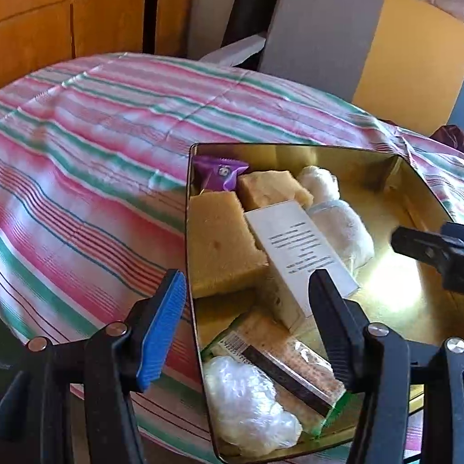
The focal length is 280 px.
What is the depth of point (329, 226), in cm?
23.7
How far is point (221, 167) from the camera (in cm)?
27.4
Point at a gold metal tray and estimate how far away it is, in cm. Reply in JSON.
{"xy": [401, 292], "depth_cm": 24.3}
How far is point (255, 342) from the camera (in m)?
0.18
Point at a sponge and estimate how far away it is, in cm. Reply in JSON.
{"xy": [226, 261], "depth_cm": 19.1}
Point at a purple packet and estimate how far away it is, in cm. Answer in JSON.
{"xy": [218, 174], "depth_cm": 26.8}
